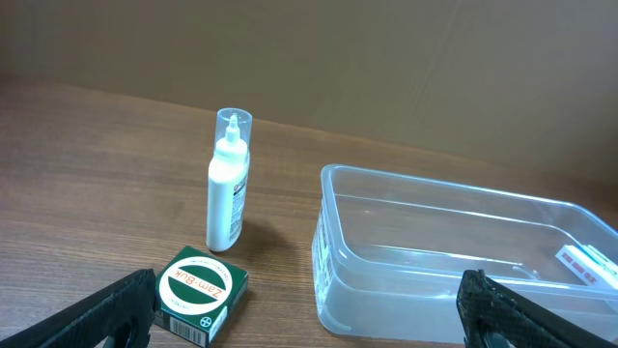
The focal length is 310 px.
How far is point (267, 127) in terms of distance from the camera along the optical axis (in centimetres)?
58.5

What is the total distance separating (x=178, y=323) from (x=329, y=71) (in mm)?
469

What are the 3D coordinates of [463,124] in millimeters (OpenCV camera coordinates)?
(313, -103, 638)

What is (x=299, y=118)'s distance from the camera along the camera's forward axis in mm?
615

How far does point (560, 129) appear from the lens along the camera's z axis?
25.74 inches

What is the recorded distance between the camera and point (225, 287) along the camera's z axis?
253mm

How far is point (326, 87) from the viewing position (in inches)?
22.99

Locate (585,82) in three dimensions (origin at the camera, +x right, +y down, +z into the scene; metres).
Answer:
(0.532, -0.177, 0.599)

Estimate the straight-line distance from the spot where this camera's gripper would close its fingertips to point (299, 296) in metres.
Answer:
0.21

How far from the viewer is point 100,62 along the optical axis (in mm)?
540

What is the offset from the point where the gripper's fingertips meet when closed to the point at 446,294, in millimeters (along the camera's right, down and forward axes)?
(102, 55, 135)

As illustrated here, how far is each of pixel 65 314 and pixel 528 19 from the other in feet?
2.29

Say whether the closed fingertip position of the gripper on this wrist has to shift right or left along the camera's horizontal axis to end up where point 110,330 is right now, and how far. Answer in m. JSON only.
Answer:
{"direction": "left", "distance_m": 0.046}

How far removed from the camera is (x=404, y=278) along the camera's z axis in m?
0.22

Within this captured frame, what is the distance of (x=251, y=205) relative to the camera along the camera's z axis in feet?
1.27

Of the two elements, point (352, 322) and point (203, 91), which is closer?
point (352, 322)

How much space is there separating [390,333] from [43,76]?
682mm

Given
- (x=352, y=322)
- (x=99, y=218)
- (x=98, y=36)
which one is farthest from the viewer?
(x=98, y=36)

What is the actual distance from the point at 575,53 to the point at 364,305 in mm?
638

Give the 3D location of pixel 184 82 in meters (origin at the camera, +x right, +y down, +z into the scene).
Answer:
(-0.227, -0.167, 0.567)

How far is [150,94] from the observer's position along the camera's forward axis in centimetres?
57.5

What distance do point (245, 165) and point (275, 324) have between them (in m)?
0.14

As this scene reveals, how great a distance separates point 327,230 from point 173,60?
1.515 feet

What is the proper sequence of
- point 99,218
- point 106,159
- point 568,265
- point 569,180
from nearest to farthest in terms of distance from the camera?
point 99,218 → point 568,265 → point 106,159 → point 569,180

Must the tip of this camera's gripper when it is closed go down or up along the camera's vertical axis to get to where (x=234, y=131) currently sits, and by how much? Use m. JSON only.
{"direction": "up", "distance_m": 0.069}

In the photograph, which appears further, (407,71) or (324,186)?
(407,71)

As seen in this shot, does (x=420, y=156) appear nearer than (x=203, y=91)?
No
